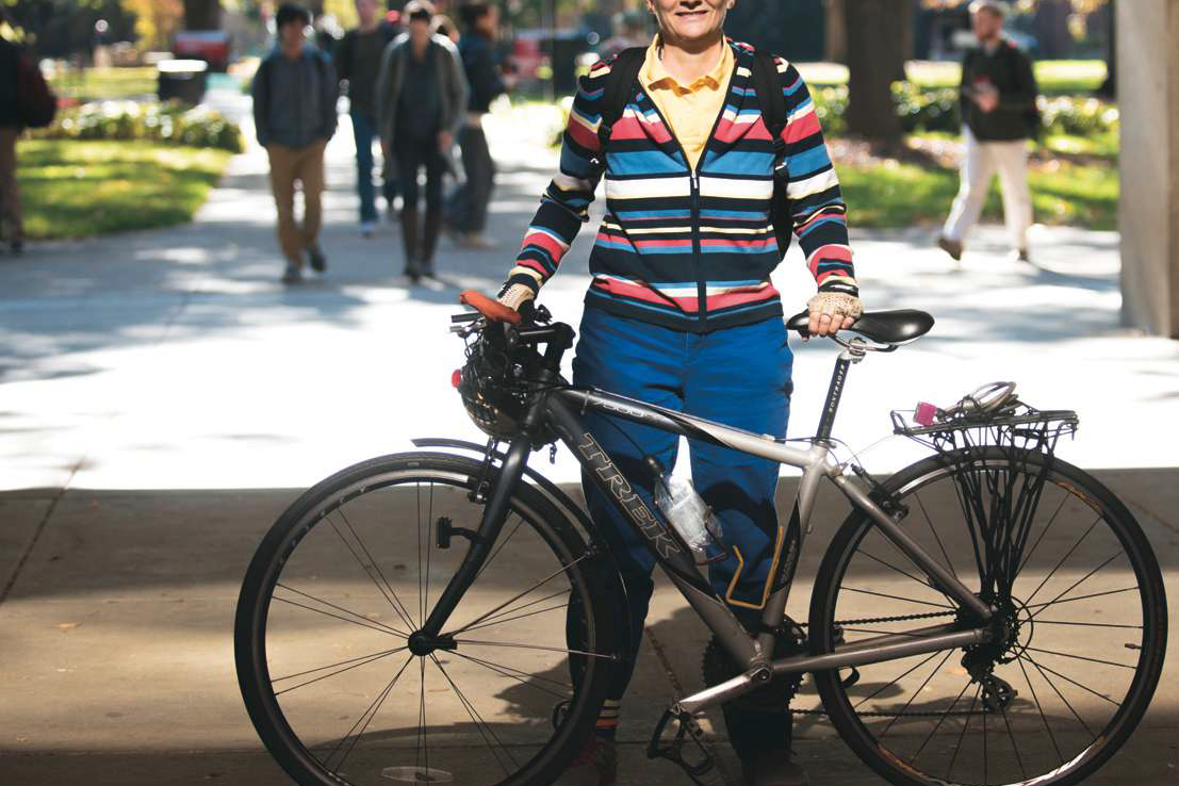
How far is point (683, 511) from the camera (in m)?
4.527
